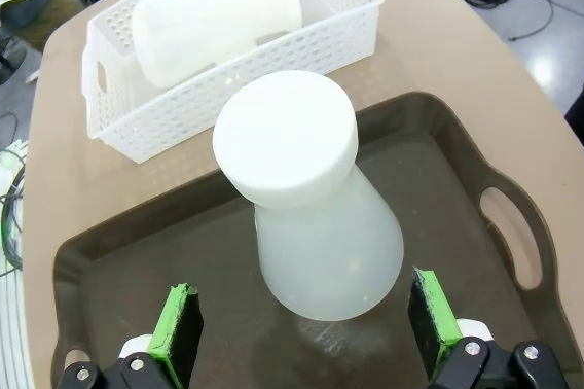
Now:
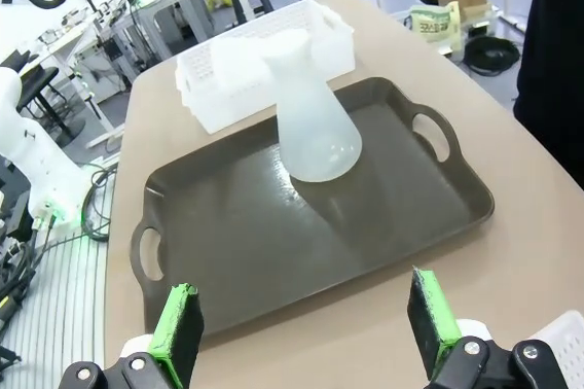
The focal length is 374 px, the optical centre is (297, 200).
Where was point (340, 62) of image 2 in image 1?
[355, 43]
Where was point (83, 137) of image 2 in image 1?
[24, 70]
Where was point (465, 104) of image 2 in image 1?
[551, 157]
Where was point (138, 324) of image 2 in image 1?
out of view
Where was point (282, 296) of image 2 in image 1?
out of view
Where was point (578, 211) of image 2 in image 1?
out of view
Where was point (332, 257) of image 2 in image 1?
out of view
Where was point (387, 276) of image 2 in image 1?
out of view
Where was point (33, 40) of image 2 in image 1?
out of view
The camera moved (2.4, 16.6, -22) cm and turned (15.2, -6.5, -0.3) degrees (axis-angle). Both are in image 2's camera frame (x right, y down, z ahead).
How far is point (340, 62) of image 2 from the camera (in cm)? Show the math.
In image 1: (355, 43)
Lens distortion: too large to triangulate
Depth by eye ≈ 56.9 cm
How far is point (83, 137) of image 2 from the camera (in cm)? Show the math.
In image 1: (24, 70)
Lens distortion: too large to triangulate
Depth by eye ≈ 271.4 cm
